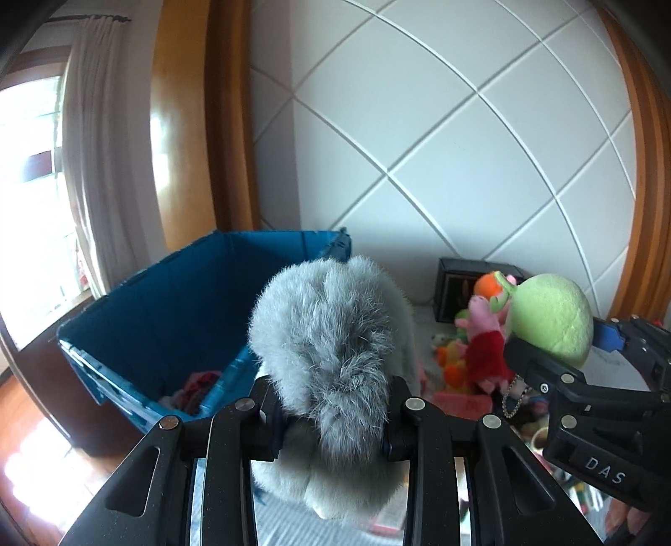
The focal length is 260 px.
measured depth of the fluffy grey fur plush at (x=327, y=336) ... 86 mm
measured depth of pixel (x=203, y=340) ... 650 mm
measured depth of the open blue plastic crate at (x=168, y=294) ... 535 mm
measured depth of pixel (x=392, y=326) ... 99 mm
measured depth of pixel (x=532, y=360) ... 101 mm
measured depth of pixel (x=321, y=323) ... 88 mm
